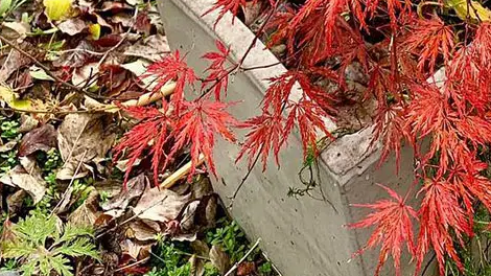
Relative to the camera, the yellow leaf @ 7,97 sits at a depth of five feet.
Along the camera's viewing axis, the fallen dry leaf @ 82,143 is five feet out.
